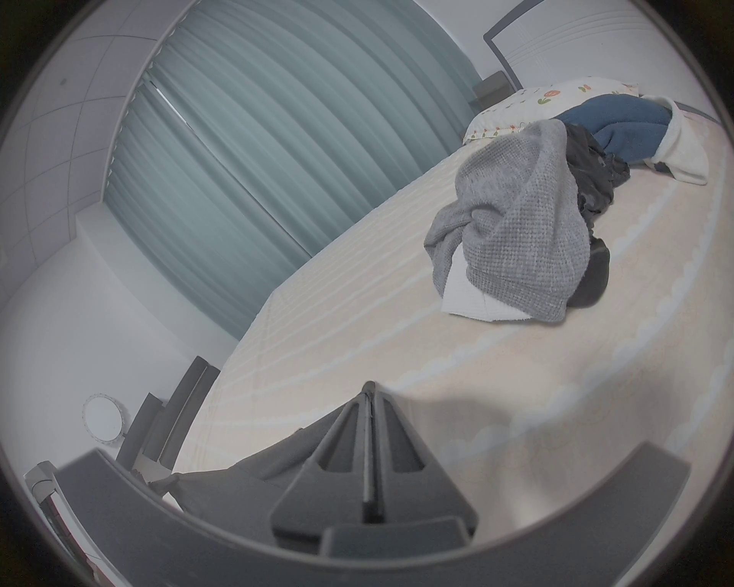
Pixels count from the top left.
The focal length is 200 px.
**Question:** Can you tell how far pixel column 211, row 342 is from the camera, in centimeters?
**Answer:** Around 183.7 cm

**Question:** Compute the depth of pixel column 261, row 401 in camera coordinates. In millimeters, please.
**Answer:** Around 359 mm

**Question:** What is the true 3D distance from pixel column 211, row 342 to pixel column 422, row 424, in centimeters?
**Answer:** Around 250.4 cm

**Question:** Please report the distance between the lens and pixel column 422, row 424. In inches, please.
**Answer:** Around 5.8 in

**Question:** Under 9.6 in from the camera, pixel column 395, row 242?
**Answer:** No

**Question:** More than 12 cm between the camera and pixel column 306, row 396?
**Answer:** Yes

